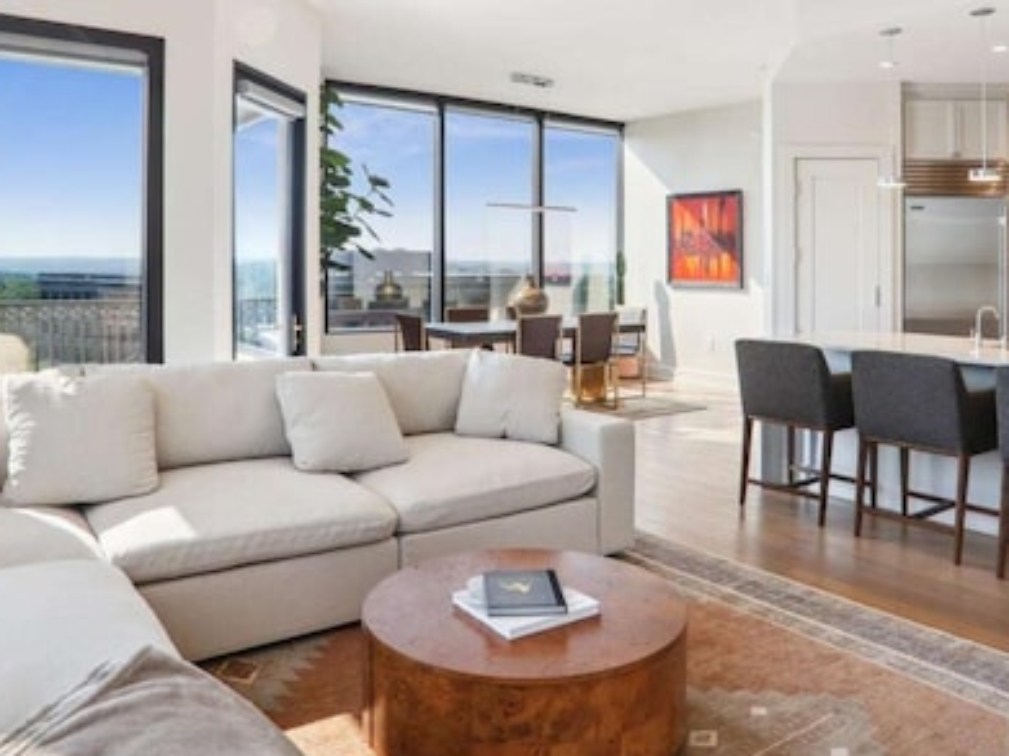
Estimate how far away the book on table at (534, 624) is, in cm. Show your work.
Edges: (452, 594), (597, 615)
Real size ≈ 38.3 cm
Size in the image = √((597 − 452)² + (615 − 594)²) = 147 px
Focal length ≈ 870 px
Distance from the camera = focal length × real size ÷ size in the image = 870 × 38.3 ÷ 147 = 226.7 cm
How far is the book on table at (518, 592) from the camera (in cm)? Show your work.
Edges: (482, 594), (563, 591)
Real size ≈ 21.9 cm
Size in the image = √((563 − 482)² + (594 − 591)²) = 81 px
Distance from the camera = focal length × real size ÷ size in the image = 870 × 21.9 ÷ 81 = 235.2 cm
